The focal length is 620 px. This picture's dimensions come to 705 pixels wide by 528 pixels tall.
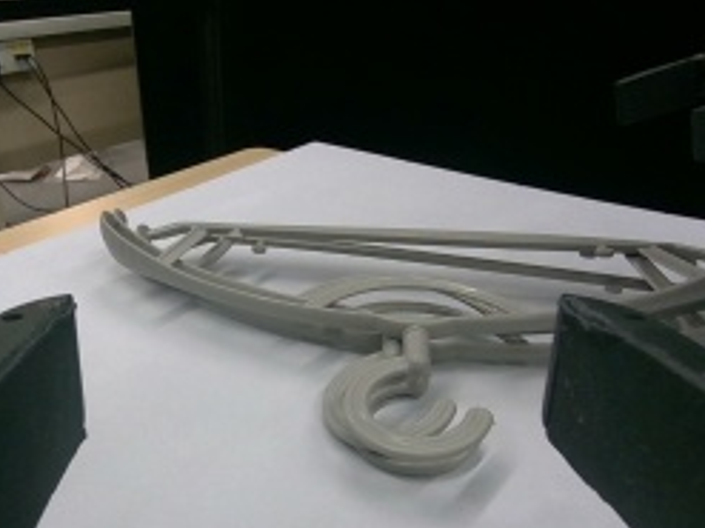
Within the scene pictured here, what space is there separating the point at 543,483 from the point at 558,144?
87.2 cm

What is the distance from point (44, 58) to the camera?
1580 millimetres

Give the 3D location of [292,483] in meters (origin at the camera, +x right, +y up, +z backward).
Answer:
(-0.027, -0.096, -0.267)

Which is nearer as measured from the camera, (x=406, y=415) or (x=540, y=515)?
(x=540, y=515)

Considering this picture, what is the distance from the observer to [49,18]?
1.523 metres

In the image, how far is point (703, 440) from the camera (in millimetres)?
73

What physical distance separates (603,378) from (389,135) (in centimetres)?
122.2

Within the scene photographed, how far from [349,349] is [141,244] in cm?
16.6

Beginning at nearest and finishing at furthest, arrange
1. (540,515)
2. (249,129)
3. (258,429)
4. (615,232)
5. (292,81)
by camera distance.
(540,515) → (258,429) → (615,232) → (292,81) → (249,129)

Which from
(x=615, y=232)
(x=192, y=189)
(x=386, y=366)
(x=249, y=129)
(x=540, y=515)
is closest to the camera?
(x=540, y=515)

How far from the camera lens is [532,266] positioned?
0.436 meters

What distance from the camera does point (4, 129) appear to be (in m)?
1.574

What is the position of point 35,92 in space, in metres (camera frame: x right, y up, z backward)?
(-0.859, 0.467, -1.591)

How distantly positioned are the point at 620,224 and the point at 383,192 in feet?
0.661

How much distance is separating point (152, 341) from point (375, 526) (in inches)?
7.04

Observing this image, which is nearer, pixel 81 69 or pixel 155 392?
pixel 155 392

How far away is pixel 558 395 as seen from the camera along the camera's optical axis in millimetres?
100

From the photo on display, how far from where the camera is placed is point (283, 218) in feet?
1.756

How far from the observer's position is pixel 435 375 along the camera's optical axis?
13.64 inches

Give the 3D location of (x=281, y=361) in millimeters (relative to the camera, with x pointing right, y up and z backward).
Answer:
(-41, -55, -349)

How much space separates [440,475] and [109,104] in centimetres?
177.5

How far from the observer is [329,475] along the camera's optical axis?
27.3cm

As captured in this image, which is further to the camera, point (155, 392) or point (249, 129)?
point (249, 129)
